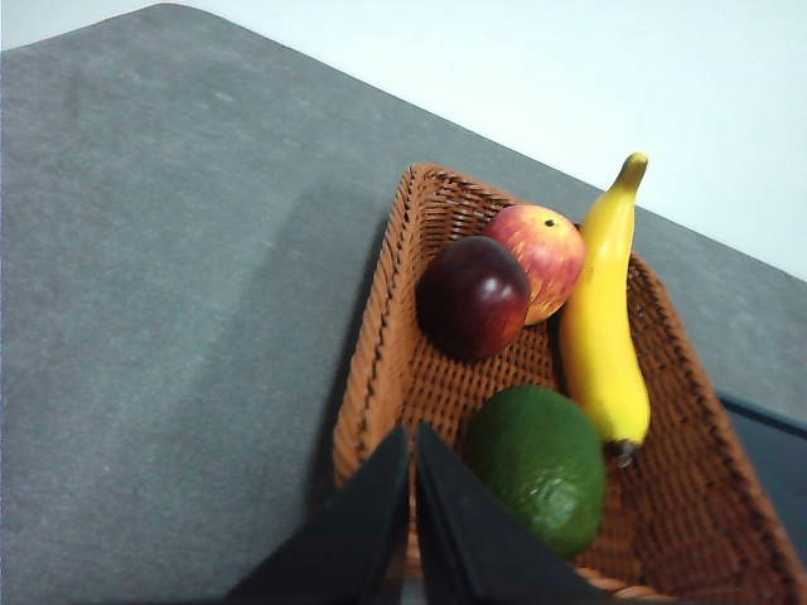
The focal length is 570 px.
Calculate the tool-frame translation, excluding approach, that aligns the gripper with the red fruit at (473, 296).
Right: 3.1 centimeters; down: 3.2 centimeters
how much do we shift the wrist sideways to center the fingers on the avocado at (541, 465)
Right: 4.8 centimeters
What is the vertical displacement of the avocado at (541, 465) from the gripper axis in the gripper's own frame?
Down: 6.5 centimeters
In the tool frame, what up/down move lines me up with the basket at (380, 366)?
Down: 2.9 centimeters
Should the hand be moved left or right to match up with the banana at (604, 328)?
Right
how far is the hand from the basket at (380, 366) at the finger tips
9.8 centimeters
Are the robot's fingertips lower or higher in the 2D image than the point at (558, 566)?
Higher
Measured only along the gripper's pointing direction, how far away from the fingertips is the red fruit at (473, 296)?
17.9 centimeters
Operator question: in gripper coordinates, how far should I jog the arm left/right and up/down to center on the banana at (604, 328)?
Right: 11.4 centimeters; down: 6.4 centimeters
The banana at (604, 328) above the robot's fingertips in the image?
Yes
